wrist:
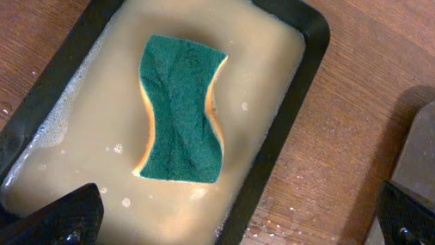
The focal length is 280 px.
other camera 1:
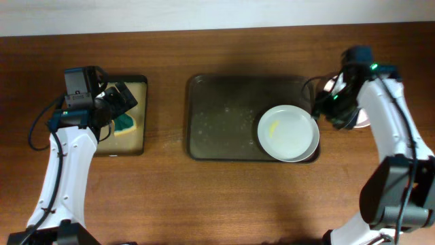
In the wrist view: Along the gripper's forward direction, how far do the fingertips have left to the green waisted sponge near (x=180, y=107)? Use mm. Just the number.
129
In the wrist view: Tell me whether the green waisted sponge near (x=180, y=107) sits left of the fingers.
yes
